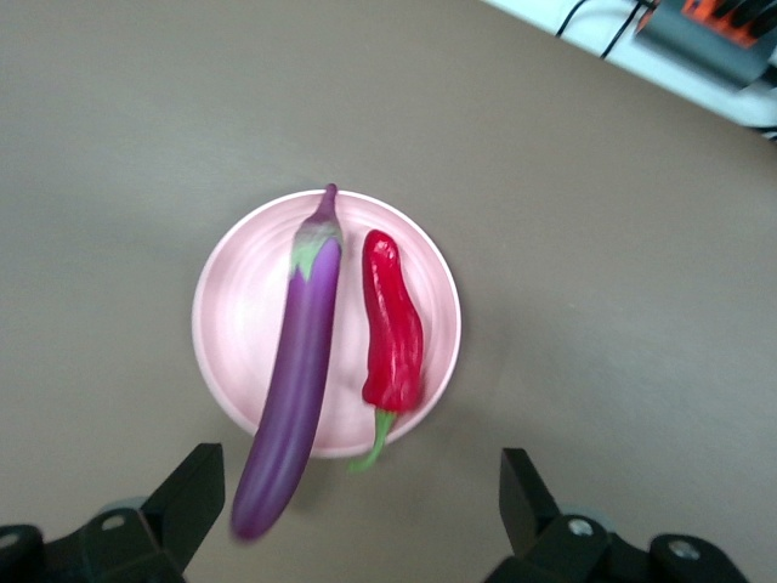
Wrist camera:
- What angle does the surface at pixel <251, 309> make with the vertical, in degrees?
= 86
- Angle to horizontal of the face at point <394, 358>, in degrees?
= 8
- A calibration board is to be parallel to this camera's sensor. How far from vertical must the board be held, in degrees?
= 87
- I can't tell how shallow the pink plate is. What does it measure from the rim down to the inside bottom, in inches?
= 0.9
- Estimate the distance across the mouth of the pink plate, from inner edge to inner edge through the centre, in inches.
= 7.5
